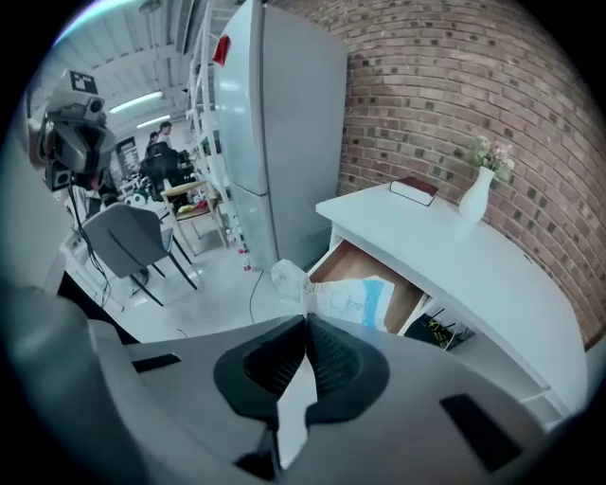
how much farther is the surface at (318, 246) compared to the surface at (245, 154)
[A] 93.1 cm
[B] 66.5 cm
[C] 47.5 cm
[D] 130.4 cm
[B]
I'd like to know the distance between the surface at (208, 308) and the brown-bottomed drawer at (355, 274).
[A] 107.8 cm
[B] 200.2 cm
[A]
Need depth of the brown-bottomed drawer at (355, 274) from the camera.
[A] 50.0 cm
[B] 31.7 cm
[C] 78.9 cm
[A]
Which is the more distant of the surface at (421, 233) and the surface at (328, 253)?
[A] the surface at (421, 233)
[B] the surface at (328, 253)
[B]
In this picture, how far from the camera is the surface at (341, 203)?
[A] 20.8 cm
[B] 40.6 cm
[B]
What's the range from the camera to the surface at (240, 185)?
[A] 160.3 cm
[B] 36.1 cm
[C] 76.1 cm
[C]
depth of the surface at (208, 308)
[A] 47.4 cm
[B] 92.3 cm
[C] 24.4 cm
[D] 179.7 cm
[B]
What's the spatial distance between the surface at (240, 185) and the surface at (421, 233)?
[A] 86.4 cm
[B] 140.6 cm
[A]
